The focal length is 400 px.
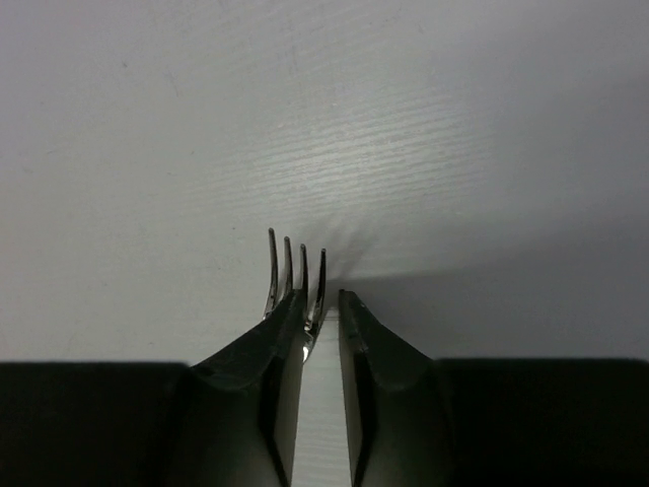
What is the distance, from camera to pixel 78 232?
0.20 meters

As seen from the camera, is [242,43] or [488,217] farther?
[242,43]

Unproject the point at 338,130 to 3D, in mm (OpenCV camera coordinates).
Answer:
(6, -39, 140)

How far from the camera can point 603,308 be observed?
0.12 m

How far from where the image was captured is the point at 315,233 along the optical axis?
151 mm

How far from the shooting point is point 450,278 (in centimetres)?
13.5

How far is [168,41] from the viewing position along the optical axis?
160 millimetres

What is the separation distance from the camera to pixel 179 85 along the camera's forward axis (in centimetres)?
16.2

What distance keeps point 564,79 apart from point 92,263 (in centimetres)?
21.5

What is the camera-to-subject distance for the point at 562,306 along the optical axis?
123mm

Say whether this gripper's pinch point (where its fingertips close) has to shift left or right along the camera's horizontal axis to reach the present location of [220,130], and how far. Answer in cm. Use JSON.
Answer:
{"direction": "left", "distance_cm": 4.0}

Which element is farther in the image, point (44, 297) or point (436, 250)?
point (44, 297)

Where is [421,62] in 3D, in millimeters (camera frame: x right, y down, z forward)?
(32, -56, 125)

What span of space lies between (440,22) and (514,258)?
0.250ft

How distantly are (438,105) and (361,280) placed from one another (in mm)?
65

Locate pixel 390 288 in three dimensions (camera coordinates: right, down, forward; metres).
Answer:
(0.025, 0.017, 0.143)

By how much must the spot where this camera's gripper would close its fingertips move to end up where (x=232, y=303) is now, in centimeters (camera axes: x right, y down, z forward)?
(-3.8, 0.6, 2.4)

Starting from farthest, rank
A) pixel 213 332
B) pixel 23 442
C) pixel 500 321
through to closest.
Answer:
1. pixel 213 332
2. pixel 500 321
3. pixel 23 442

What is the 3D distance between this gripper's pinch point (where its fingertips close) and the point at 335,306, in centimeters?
0.8

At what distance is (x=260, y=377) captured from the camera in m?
0.07

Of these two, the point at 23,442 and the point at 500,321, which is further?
the point at 500,321

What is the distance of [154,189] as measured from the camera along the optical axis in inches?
6.98

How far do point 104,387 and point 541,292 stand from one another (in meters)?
0.13

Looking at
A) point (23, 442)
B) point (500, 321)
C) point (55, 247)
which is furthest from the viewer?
point (55, 247)

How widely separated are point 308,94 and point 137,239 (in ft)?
0.35

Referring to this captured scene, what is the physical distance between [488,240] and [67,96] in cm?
19.7

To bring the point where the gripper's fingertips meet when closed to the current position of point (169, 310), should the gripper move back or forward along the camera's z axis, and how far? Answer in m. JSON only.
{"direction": "forward", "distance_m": 0.039}
